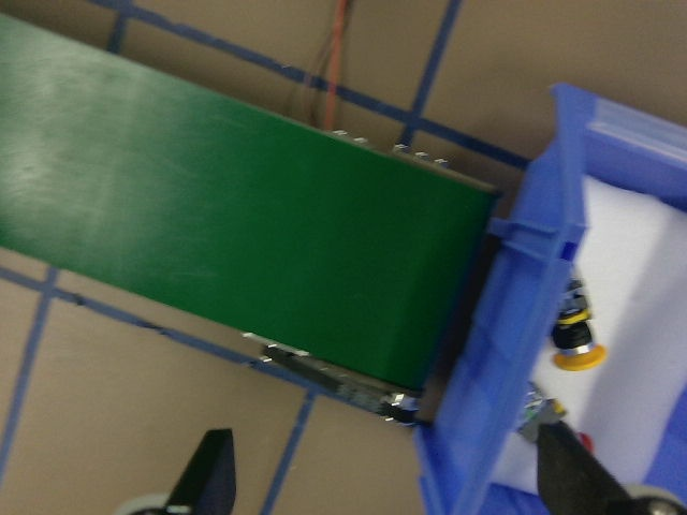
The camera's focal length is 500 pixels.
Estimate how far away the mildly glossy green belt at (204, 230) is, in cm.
34.0
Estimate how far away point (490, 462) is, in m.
0.288
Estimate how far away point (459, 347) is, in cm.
39.9
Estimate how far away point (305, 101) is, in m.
0.398
